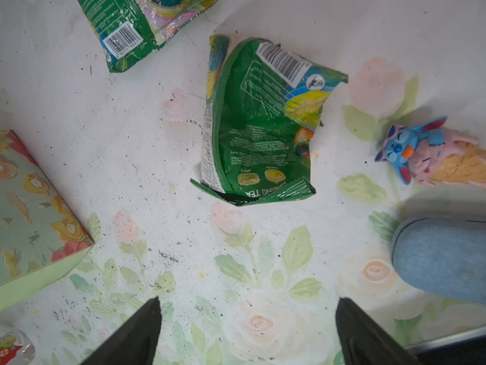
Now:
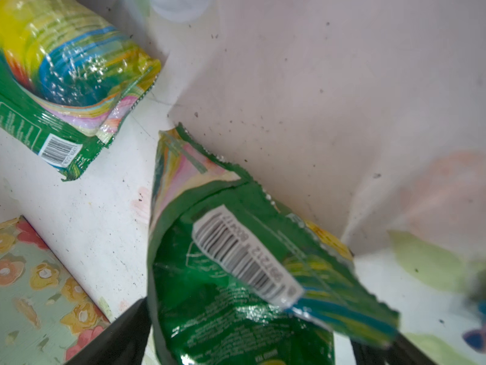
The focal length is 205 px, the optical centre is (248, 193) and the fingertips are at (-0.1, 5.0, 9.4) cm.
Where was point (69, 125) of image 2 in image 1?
[144, 17]
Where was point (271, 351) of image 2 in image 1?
[274, 167]
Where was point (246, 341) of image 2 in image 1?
[260, 159]
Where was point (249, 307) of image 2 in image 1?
[262, 142]
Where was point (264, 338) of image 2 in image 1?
[270, 161]
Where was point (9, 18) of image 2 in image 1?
out of view
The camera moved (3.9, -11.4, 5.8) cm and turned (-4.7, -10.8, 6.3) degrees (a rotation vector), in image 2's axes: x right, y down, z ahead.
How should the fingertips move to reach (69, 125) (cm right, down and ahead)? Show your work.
Same point in image 1: (144, 17)
Lens distortion: small, but non-square pixels can throw off triangulation
Estimated depth: about 13.0 cm
Right of the camera: about -11.4 cm
Down from the camera: about -4.1 cm
Offset = (right, down, depth) - fingertips = (-11.4, -4.1, 13.0) - (-0.1, 5.0, 9.4) = (-11.3, -9.1, 3.6) cm
Between the fingers? no
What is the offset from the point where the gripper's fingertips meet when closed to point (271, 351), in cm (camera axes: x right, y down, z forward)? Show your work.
Same point in image 1: (274, 167)
Lens distortion: small
Corrected for the turn = (274, 167) rotated by (4.7, 10.8, -6.3) degrees = (311, 143)
Disparity in y = 143 - 351 = -208 px
Pixels from centre = 143 - 193 = -50 px
Depth = (focal length * move down - pixels from centre * move ahead) / disparity = (205 * (-11.4) - (-50) * 5.8) / (-208) = (-2337 - (-290)) / (-208) = -2047 / (-208) = 9.8 cm
Right of the camera: about 1.1 cm
Down from the camera: about 7.1 cm
Offset = (right, down, depth) - fingertips = (1.1, 7.1, 9.8) - (-0.1, 5.0, 9.4) = (1.2, 2.1, 0.4) cm
Between the fingers? no
